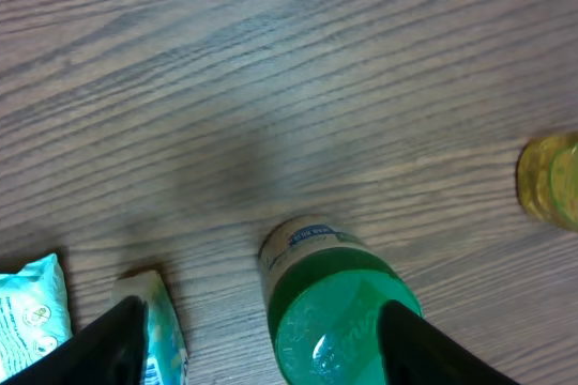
How far ahead of the fingertips, along the gripper's axis, is the teal packet located at (0, 311)?
a: 30 mm
b: 64 mm
b: 64 mm
Range to the green-lidded jar located at (331, 283)?
a: 210 mm
b: 136 mm
b: 136 mm
Tell me the sideways offset of the green-lidded jar located at (331, 283) relative to the end effector.
a: right by 23 mm
b: left by 23 mm
a: right by 23 mm
Is the teal packet located at (0, 311) on the left or right of the gripper as seen in the photo?
a: right
b: left
b: left
